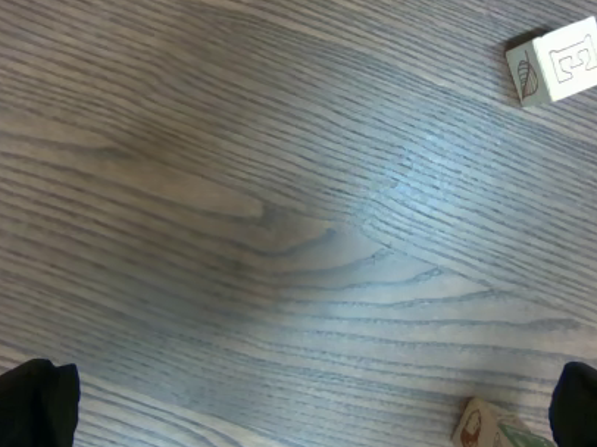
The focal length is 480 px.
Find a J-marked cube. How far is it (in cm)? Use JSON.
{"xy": [558, 65], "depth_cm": 21.7}
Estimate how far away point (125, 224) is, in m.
0.251
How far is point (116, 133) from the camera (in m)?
0.245
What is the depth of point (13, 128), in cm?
24.3
